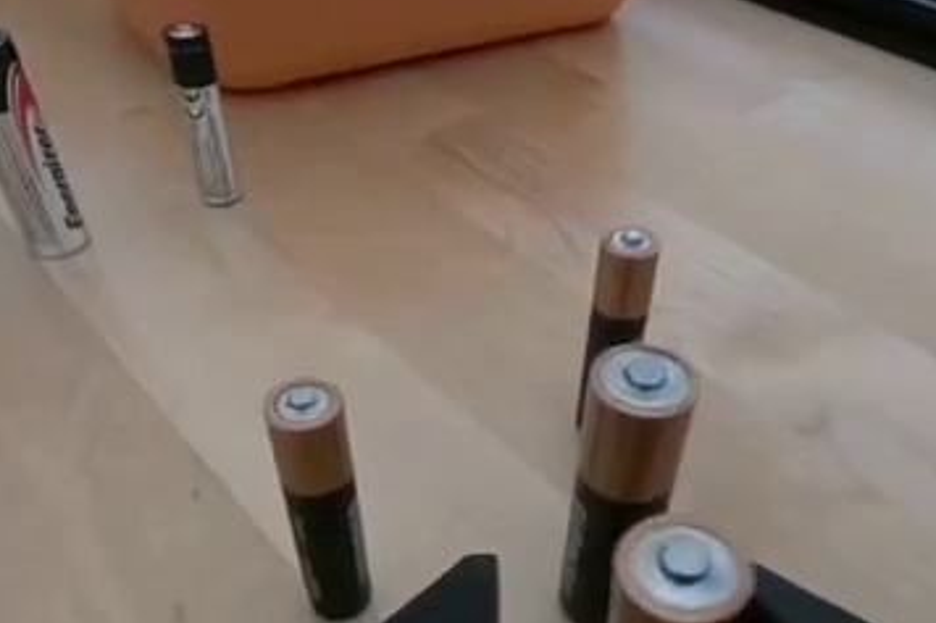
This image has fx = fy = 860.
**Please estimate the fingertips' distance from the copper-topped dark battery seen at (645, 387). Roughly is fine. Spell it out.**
twenty-five millimetres

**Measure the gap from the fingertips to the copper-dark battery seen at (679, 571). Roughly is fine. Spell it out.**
twenty-four millimetres

